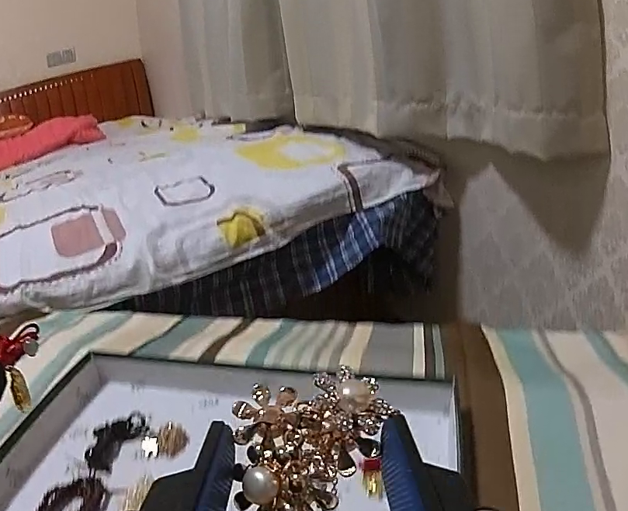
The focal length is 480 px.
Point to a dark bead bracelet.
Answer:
(64, 504)

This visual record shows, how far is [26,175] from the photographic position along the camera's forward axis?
138.7 cm

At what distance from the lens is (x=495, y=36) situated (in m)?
0.699

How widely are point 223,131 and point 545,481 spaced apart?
1424 mm

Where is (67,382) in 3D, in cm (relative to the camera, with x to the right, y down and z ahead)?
(-22.0, 10.8, 37.2)

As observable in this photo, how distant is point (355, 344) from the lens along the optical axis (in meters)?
0.457

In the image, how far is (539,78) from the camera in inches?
25.51

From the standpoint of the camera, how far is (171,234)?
78.7 centimetres

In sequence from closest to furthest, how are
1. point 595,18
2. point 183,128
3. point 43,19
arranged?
point 595,18
point 183,128
point 43,19

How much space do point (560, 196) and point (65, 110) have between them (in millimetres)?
2498

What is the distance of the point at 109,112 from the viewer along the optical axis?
2.476 meters

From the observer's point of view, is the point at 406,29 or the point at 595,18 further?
the point at 406,29

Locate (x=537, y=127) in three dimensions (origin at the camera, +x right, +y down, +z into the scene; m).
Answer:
(0.354, -0.212, 0.682)

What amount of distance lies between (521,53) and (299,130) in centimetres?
73.1

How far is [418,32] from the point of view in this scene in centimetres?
84.3

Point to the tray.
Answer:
(447, 408)

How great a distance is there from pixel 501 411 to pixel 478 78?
0.674 metres

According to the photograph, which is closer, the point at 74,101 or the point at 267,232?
the point at 267,232

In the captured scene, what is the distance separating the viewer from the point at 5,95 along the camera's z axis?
2.116m

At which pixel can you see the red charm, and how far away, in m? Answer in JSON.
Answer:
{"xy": [15, 346], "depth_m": 0.147}
